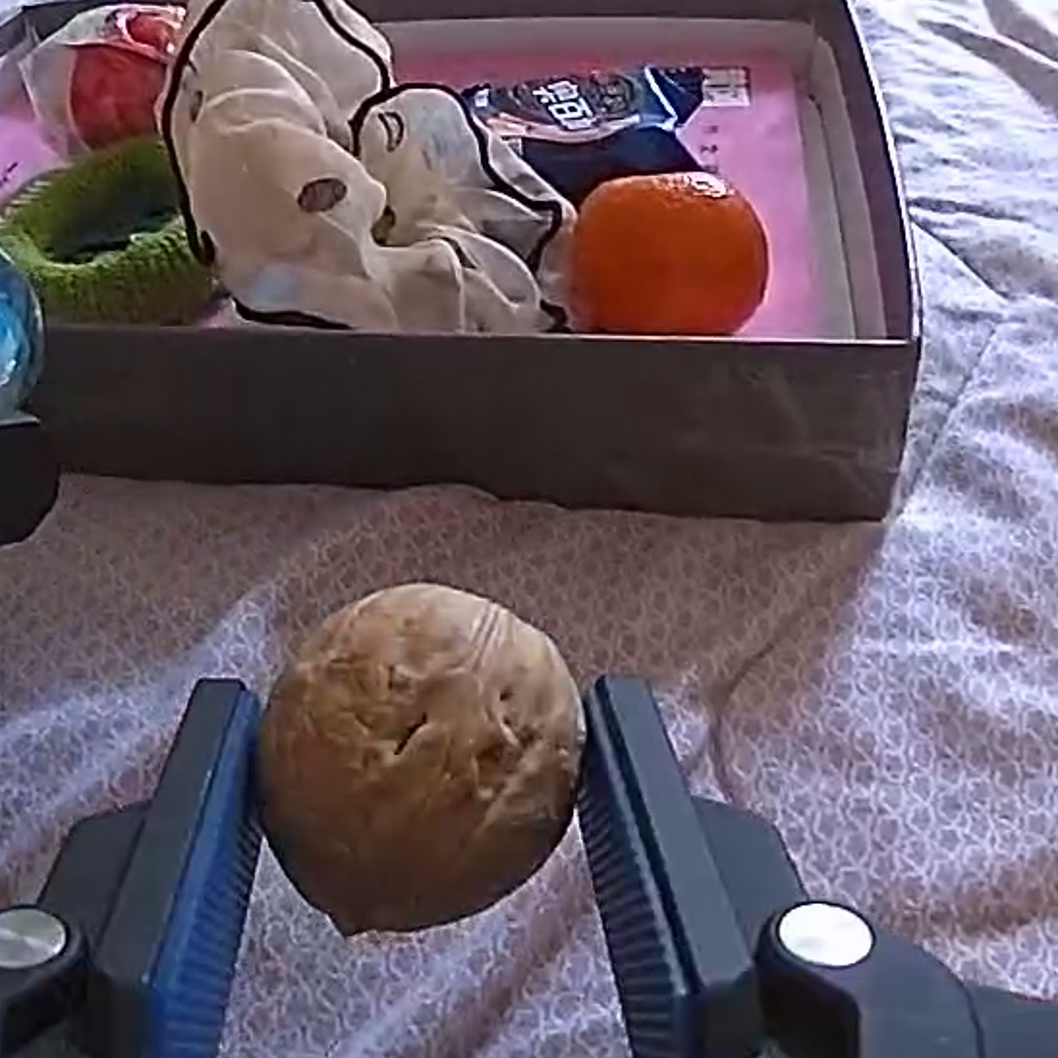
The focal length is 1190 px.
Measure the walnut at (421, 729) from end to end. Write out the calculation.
Physical size: about 3.4 cm
Edges: (421, 584), (421, 931)
Size in pixels = 931 - 584 = 347 px
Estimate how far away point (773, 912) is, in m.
0.083
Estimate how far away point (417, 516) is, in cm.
21.3
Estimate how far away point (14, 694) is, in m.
0.187
